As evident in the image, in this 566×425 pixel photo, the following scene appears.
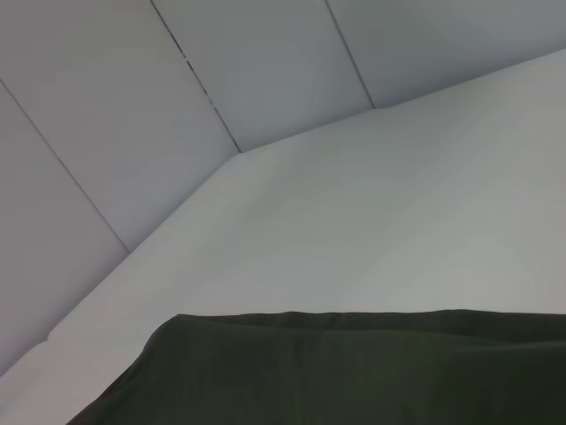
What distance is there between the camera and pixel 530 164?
56.4 cm

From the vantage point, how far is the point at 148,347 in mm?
641

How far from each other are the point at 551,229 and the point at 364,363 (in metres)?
0.196

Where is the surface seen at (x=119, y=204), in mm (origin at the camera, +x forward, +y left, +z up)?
(1011, 316, 20)

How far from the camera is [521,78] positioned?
30.65 inches

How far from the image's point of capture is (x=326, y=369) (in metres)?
0.445

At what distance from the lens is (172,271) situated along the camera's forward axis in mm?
820

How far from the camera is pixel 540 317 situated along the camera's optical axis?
0.380 m

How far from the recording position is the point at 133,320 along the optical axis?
0.737 meters

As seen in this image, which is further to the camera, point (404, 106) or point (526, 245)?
point (404, 106)

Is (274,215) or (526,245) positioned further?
(274,215)

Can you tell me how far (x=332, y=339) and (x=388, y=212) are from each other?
207mm

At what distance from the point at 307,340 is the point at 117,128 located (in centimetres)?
69.0

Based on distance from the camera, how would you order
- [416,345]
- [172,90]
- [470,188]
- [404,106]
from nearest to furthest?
[416,345] < [470,188] < [404,106] < [172,90]

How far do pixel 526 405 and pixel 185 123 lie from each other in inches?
37.48

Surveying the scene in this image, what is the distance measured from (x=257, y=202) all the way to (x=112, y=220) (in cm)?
29.3

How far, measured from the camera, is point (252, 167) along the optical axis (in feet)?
3.555

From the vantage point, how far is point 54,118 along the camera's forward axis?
0.933m

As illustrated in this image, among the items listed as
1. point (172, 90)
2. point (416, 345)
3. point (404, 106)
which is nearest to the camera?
point (416, 345)

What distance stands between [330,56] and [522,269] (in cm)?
65.2

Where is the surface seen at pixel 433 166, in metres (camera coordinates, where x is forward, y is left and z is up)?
(0.676, -0.184, 0.061)

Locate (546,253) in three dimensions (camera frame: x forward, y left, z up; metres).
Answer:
(0.435, -0.208, -0.031)

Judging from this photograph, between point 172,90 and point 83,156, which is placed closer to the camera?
point 83,156
